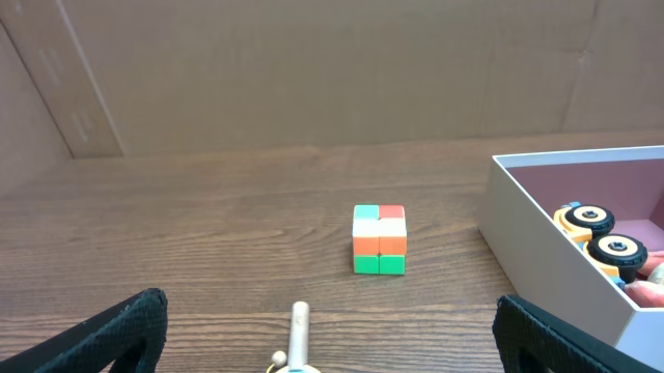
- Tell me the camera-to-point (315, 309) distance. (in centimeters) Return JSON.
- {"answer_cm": 29.9}
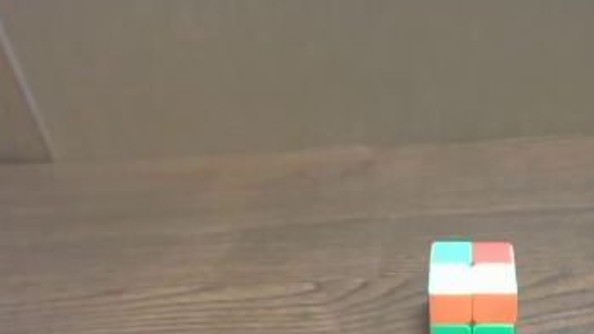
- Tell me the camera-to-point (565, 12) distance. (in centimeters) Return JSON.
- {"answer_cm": 51.0}
